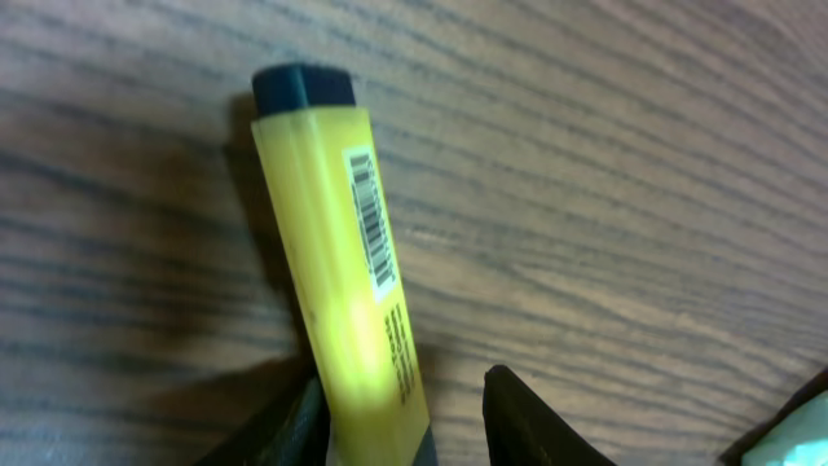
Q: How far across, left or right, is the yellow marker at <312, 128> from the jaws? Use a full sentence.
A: Relative to the jaws, the side-to-side position of the yellow marker at <312, 128> is 1.5 centimeters left.
